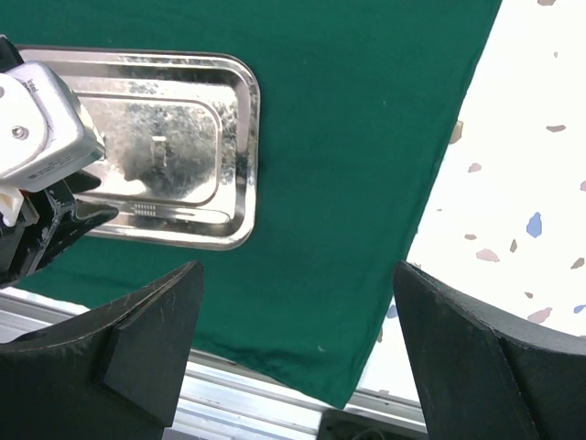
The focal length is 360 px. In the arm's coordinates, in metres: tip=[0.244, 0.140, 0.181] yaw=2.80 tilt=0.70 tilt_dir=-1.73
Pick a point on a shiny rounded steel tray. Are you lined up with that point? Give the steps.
Shiny rounded steel tray: pixel (174, 114)
Going straight down, the gripper lands at: (327, 210)
Gap right in the picture ≈ -0.135 m
Gap up in the picture ≈ 0.082 m
Picture right, in the arm's axes = (cos(yaw), sin(yaw)) = (cos(2.80), sin(2.80)) = (-0.942, 0.335)
Picture up, in the arm's axes = (-sin(yaw), cos(yaw)) = (-0.335, -0.942)
Move = gap right * picture right + gap up * picture up = -0.135 * (-0.942, 0.335) + 0.082 * (-0.335, -0.942) = (0.100, -0.122) m
New position = tip + move = (0.244, 0.140) + (0.100, -0.122) = (0.344, 0.018) m
Length of the move = sqrt(0.100^2 + (-0.122)^2) = 0.158 m
Lined up (within 0.02 m)? 0.158 >= 0.02, so no
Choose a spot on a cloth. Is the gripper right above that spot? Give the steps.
Cloth: pixel (364, 78)
Going straight down, the gripper lands at: (327, 210)
Gap right in the picture ≈ 0.028 m
Gap up in the picture ≈ 0.107 m
Picture right, in the arm's axes = (cos(yaw), sin(yaw)) = (cos(2.80), sin(2.80)) = (-0.942, 0.335)
Picture up, in the arm's axes = (-sin(yaw), cos(yaw)) = (-0.335, -0.942)
Move = gap right * picture right + gap up * picture up = 0.028 * (-0.942, 0.335) + 0.107 * (-0.335, -0.942) = (-0.062, -0.091) m
New position = tip + move = (0.244, 0.140) + (-0.062, -0.091) = (0.182, 0.049) m
Length of the move = sqrt((-0.062)^2 + (-0.091)^2) = 0.110 m
Lined up (within 0.02 m)? 0.110 >= 0.02, so no
